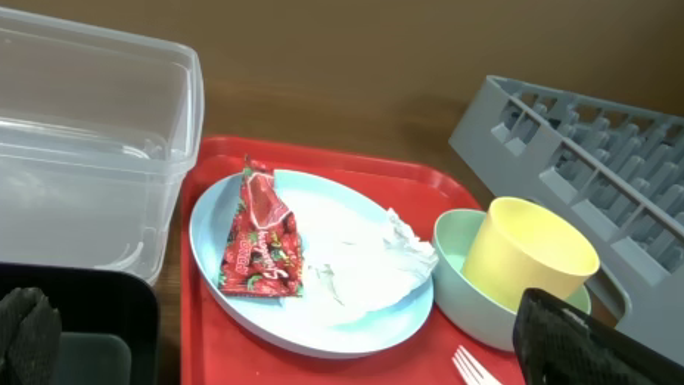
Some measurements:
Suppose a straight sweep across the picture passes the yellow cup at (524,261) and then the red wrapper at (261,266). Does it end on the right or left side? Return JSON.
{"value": "left"}
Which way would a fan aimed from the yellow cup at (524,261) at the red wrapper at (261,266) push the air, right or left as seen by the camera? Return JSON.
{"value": "left"}
